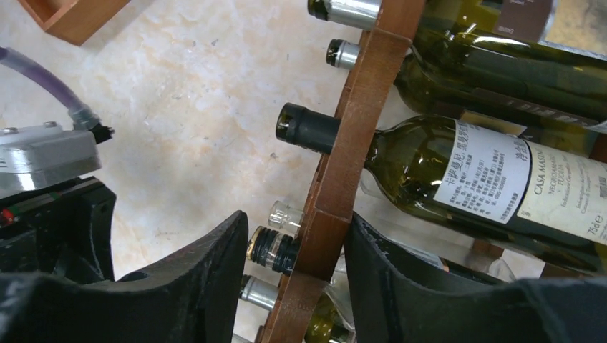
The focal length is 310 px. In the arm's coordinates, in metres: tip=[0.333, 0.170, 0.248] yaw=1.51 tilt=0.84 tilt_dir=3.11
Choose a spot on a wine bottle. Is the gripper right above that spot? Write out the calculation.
Wine bottle: at (260, 291)
Spot straight below the gripper: (304, 185)
Offset right in the picture: about -0.048 m
Offset up in the picture: about -0.119 m
Picture right, in the arm's axes = (cos(yaw), sin(yaw)) = (cos(1.51), sin(1.51)) = (0.061, 0.998)
Picture up, in the arm's axes = (-sin(yaw), cos(yaw)) = (-0.998, 0.061)
Move = offset right * picture right + offset up * picture up = -0.048 * (0.061, 0.998) + (-0.119) * (-0.998, 0.061) = (0.116, -0.055) m
New position = tip + move = (0.333, 0.170) + (0.116, -0.055) = (0.449, 0.115) m
Length of the move = sqrt(0.116^2 + (-0.055)^2) = 0.128 m
Lined up (within 0.02 m)? 0.128 >= 0.02, so no
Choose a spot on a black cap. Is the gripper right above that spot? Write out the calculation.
Black cap: at (306, 128)
Spot straight below the gripper: (304, 185)
Offset right in the picture: about 0.005 m
Offset up in the picture: about 0.050 m
Picture right, in the arm's axes = (cos(yaw), sin(yaw)) = (cos(1.51), sin(1.51)) = (0.061, 0.998)
Picture up, in the arm's axes = (-sin(yaw), cos(yaw)) = (-0.998, 0.061)
Move = offset right * picture right + offset up * picture up = 0.005 * (0.061, 0.998) + 0.050 * (-0.998, 0.061) = (-0.050, 0.008) m
New position = tip + move = (0.333, 0.170) + (-0.050, 0.008) = (0.283, 0.178) m
Length of the move = sqrt((-0.050)^2 + 0.008^2) = 0.051 m
Lined up (within 0.02 m)? 0.051 >= 0.02, so no
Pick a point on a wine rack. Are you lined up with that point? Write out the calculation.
Wine rack: at (386, 41)
Spot straight below the gripper: (304, 185)
Offset right in the picture: about 0.036 m
Offset up in the picture: about 0.070 m
Picture right, in the arm's axes = (cos(yaw), sin(yaw)) = (cos(1.51), sin(1.51)) = (0.061, 0.998)
Picture up, in the arm's axes = (-sin(yaw), cos(yaw)) = (-0.998, 0.061)
Move = offset right * picture right + offset up * picture up = 0.036 * (0.061, 0.998) + 0.070 * (-0.998, 0.061) = (-0.068, 0.040) m
New position = tip + move = (0.333, 0.170) + (-0.068, 0.040) = (0.265, 0.210) m
Length of the move = sqrt((-0.068)^2 + 0.040^2) = 0.079 m
Lined up (within 0.02 m)? 0.079 >= 0.02, so no
